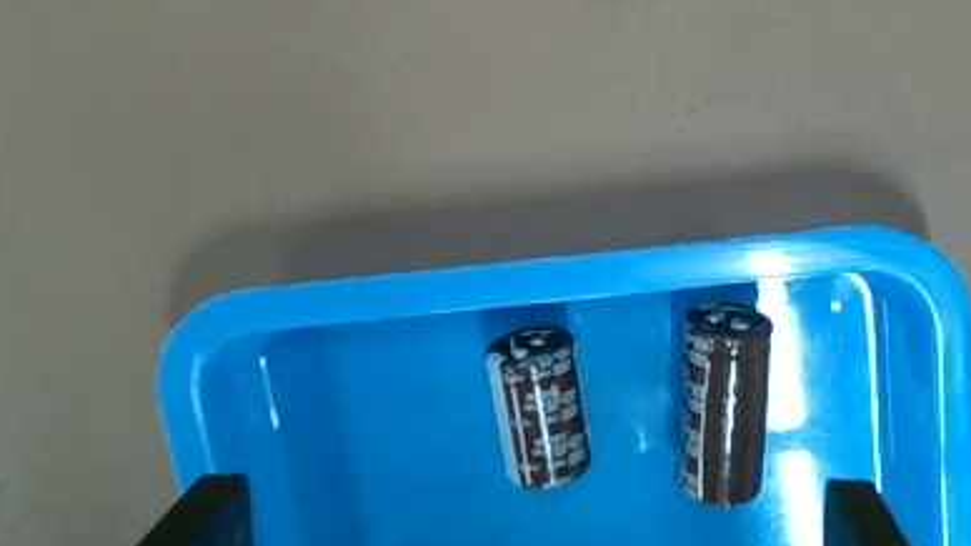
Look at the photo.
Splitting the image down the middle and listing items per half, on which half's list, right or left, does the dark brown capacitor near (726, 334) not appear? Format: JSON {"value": "left"}
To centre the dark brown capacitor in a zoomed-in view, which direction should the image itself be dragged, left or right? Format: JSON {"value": "left"}
